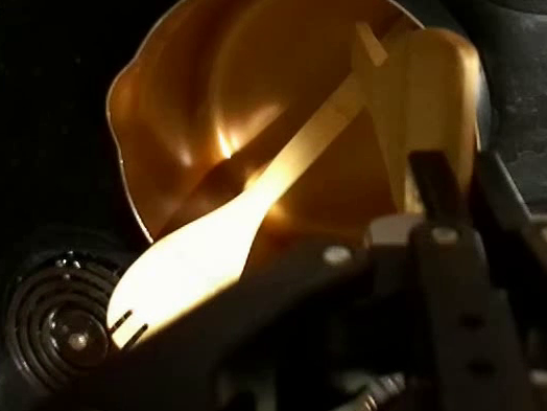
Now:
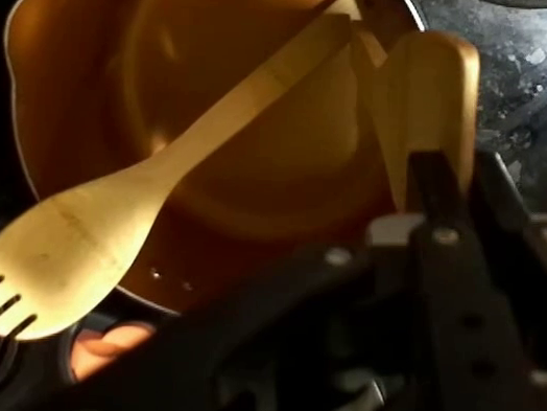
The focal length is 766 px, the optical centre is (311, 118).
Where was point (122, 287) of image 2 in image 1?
hidden
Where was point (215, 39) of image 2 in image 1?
[287, 78]
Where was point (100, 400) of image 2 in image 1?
on the gripper
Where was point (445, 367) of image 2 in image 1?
on the gripper
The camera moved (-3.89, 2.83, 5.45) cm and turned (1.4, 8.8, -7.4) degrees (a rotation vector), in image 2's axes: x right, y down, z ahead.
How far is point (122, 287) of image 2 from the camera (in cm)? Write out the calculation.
Match in image 1: hidden, so can't triangulate
Depth by eye ≈ 41.0 cm
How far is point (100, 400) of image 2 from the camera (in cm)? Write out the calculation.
Match in image 1: it moves with the camera, so can't triangulate
Depth by eye ≈ 8.9 cm
